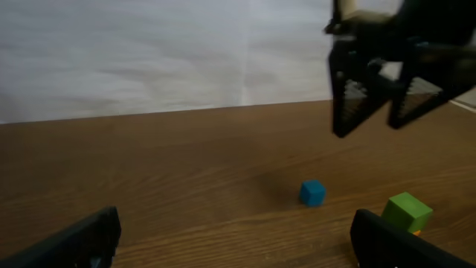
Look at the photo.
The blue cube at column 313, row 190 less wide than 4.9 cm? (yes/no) yes
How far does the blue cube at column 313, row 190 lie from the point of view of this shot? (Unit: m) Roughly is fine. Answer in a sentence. The estimated depth of the blue cube at column 313, row 190 from the camera is 0.36 m.
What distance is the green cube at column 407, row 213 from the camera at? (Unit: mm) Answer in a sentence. The depth of the green cube at column 407, row 213 is 235 mm.
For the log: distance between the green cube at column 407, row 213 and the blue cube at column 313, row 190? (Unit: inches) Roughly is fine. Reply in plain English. Straight-line distance, the green cube at column 407, row 213 to the blue cube at column 313, row 190: 5 in.
